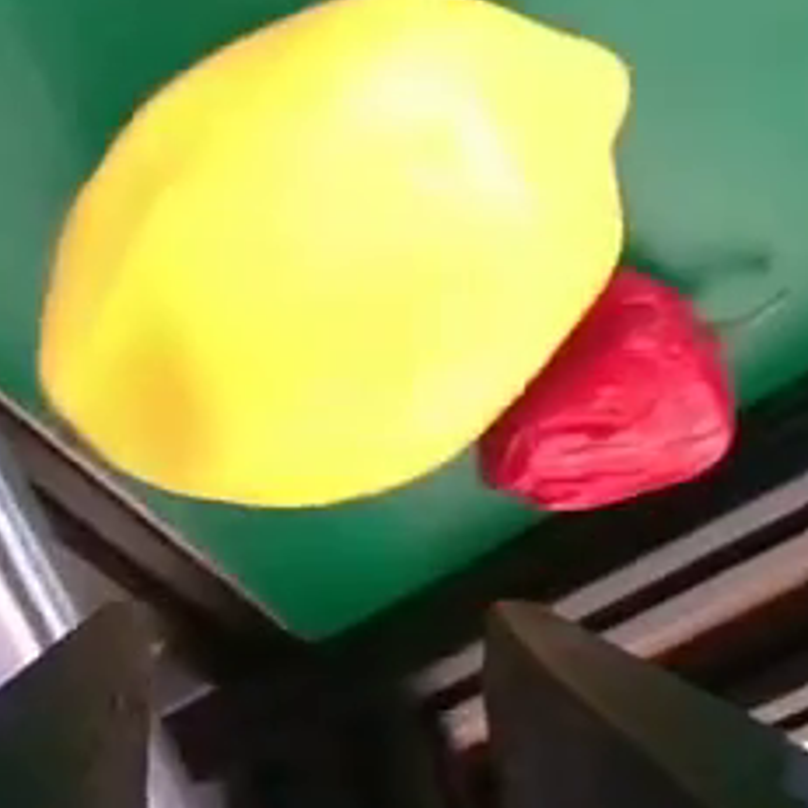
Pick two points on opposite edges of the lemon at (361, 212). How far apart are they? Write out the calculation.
True span: about 6.6 cm
Endpoints: (141, 476), (522, 20)
Span in the image = sqrt((522 - 141)^2 + (476 - 20)^2) = 594 px
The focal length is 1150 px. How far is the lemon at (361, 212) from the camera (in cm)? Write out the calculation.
Depth = focal length * true span / span in the image = 1150 * 6.6 / 594 = 12.8 cm
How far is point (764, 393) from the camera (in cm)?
19.3
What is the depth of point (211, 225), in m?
0.12
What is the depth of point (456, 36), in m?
0.11
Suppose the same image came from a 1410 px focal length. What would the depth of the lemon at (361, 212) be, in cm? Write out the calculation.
Depth = focal length * true span / span in the image = 1410 * 6.6 / 594 = 15.7 cm
